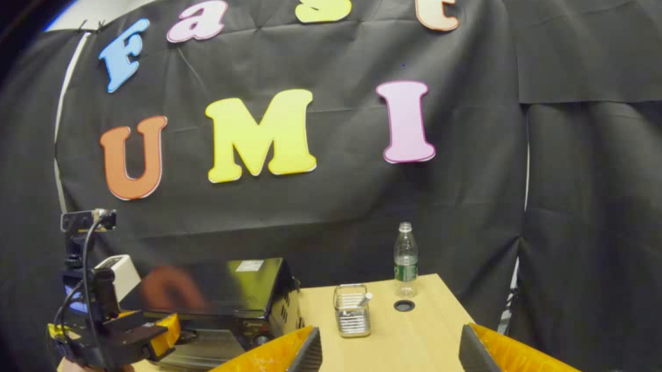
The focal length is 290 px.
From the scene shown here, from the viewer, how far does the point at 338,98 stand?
856mm

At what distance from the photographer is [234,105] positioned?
0.851 m

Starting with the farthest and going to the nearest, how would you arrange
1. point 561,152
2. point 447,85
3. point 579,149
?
point 447,85 > point 561,152 > point 579,149

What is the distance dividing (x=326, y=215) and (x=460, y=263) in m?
0.506

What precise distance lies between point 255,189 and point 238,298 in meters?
0.490

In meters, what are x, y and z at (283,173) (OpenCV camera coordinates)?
(-0.149, -0.046, 0.870)

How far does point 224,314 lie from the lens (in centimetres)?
37.3

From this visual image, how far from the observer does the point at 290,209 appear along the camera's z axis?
2.845 feet

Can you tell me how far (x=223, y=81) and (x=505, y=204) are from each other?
3.583 feet

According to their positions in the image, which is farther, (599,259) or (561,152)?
(561,152)

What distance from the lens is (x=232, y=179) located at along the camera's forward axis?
2.842 feet

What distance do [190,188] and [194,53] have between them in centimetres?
54.2

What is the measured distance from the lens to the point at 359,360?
0.446 meters

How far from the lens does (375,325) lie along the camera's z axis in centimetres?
55.4

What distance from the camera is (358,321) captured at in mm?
532

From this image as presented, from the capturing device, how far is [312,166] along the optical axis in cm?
86.6

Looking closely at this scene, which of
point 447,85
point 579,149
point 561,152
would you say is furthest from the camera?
point 447,85

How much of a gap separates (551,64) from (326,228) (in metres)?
1.007

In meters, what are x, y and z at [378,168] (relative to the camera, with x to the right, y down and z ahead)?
(0.147, -0.063, 0.856)

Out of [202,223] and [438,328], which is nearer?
[438,328]

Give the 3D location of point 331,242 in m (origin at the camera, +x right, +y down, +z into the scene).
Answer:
(-0.003, 0.203, 0.872)

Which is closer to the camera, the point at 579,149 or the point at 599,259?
the point at 599,259

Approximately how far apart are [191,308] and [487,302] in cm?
103.3
